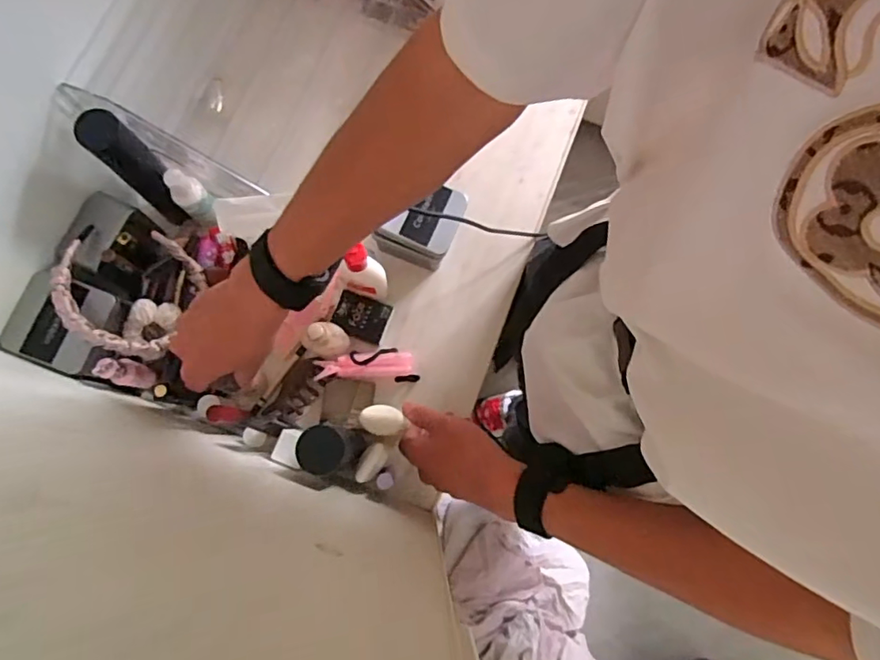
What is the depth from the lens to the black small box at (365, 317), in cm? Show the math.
Edges: (336, 307), (385, 327)
True size parallel to the image plane: about 6.2 cm
Apparent size = sqrt((385 - 336)^2 + (327 - 307)^2) = 53 px
Focal length: about 540 px
Distance from the camera = focal length * true size / apparent size = 540 * 6.2 / 53 = 63.2 cm
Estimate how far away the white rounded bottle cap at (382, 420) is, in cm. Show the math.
Edges: (358, 421), (407, 421)
True size parallel to the image plane: about 4.6 cm
Apparent size = 407 - 358 = 49 px
Distance from the camera = focal length * true size / apparent size = 540 * 4.6 / 49 = 50.7 cm
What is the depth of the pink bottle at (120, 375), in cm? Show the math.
Edges: (92, 369), (156, 379)
True size parallel to the image plane: about 6.7 cm
Apparent size = sqrt((156 - 92)^2 + (379 - 369)^2) = 65 px
Distance from the camera = focal length * true size / apparent size = 540 * 6.7 / 65 = 55.7 cm
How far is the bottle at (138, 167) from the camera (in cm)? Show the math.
Edges: (76, 118), (191, 218)
True size parallel to the image plane: about 15.8 cm
Apparent size = sqrt((191 - 76)^2 + (218 - 118)^2) = 152 px
Distance from the camera = focal length * true size / apparent size = 540 * 15.8 / 152 = 56.1 cm
